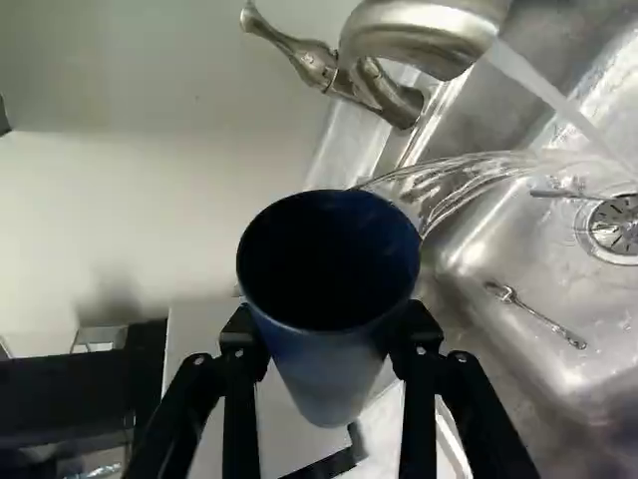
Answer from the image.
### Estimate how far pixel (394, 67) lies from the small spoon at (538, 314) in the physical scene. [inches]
18.3 in

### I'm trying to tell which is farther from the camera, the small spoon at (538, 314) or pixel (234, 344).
the small spoon at (538, 314)

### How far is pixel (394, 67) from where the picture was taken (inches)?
14.7 in

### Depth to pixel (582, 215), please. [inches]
13.9 in

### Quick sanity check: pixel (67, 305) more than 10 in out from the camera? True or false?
true

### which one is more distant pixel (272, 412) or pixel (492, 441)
pixel (272, 412)

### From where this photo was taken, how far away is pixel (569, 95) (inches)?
13.5 in

